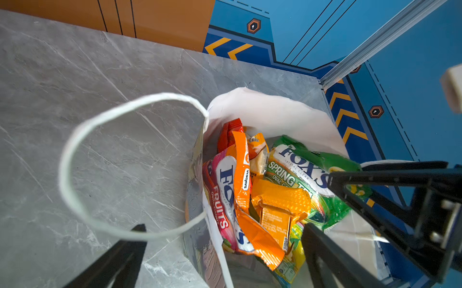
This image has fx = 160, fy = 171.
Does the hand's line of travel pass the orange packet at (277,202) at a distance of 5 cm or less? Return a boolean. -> False
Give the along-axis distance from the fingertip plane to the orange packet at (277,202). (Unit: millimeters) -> Approximately 87 mm
